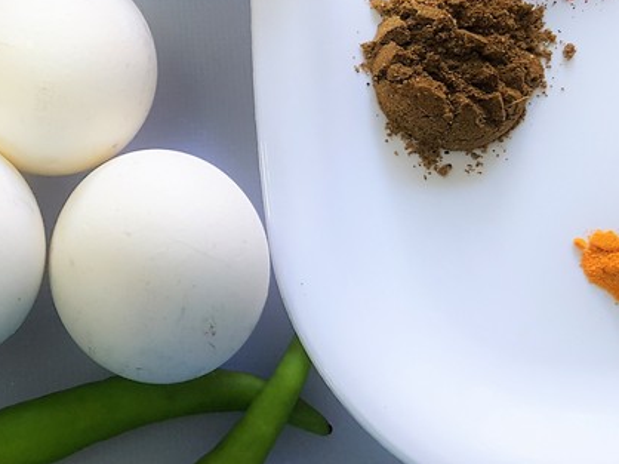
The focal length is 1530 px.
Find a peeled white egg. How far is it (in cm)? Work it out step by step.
Position in the image: (160, 266)
Endpoints: (142, 153), (175, 381)
Apparent size = sqrt((175 - 142)^2 + (381 - 153)^2) = 230 px
Actual size ≈ 4.3 cm
Distance = focal length * actual size / apparent size = 1530 * 4.3 / 230 = 28.6 cm
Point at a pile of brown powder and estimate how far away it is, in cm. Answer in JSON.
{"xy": [455, 61], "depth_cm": 30.8}
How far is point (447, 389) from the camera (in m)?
0.316
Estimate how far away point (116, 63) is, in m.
0.287
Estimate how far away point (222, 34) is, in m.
0.327
